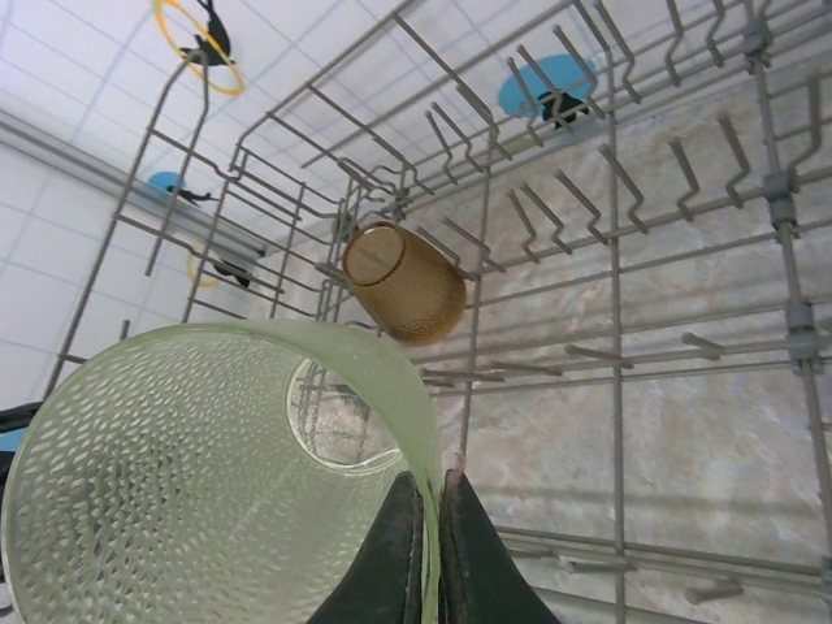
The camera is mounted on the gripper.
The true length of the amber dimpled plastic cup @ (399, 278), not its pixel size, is 9.7 cm.
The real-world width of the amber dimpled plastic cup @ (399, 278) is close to 6.4 cm.
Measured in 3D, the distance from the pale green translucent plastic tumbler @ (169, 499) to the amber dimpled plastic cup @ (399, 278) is 22.7 cm.
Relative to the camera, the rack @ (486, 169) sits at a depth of 47.9 cm.
